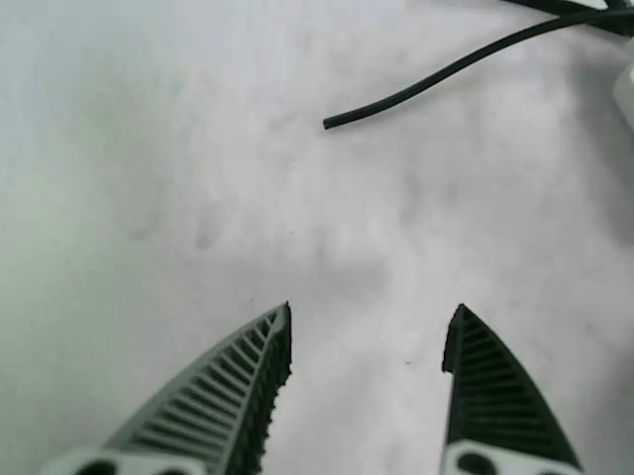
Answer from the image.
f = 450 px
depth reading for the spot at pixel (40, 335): 0.18 metres
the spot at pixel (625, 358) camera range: 0.14 metres
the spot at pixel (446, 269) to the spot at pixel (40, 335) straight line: 0.16 metres
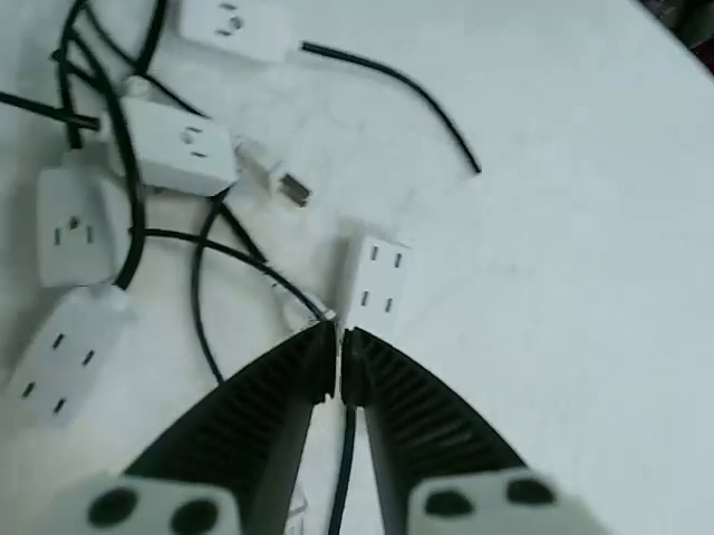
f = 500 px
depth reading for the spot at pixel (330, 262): 0.26 metres
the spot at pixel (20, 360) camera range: 0.20 metres
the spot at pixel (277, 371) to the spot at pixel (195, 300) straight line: 0.13 metres
